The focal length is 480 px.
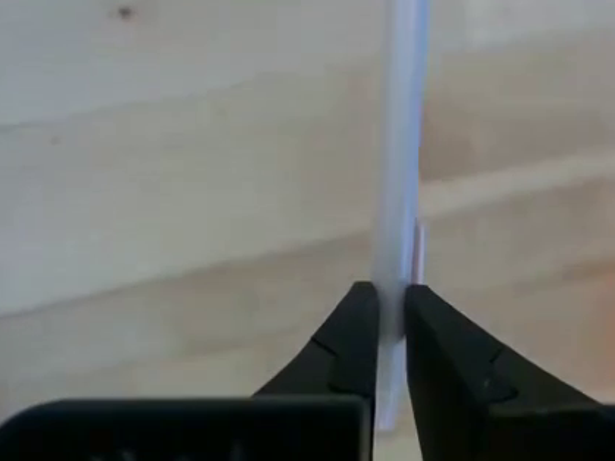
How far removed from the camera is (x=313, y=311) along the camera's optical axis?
0.177m

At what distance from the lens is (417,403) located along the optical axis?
86 mm

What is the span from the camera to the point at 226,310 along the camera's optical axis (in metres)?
0.178

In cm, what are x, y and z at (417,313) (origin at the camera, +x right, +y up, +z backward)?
(2.0, -1.5, -8.6)

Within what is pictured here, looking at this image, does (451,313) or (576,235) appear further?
(576,235)

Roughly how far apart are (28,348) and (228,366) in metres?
0.072

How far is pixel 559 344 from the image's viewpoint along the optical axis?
17.5cm

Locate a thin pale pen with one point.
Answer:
(404,121)

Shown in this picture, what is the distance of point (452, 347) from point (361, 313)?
0.020m

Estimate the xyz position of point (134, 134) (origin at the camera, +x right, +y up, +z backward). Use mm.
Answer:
(-61, 34, -173)

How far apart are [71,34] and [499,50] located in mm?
152

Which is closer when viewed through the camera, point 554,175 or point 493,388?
point 493,388

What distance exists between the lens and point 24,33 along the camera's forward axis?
0.561 feet

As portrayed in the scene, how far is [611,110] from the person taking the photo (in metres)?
0.168

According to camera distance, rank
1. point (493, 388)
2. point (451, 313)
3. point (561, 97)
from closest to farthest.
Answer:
point (493, 388) < point (451, 313) < point (561, 97)

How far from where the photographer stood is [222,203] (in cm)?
17.4

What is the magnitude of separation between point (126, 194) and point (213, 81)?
1.99 inches

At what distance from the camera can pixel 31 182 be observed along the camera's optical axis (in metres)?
0.176
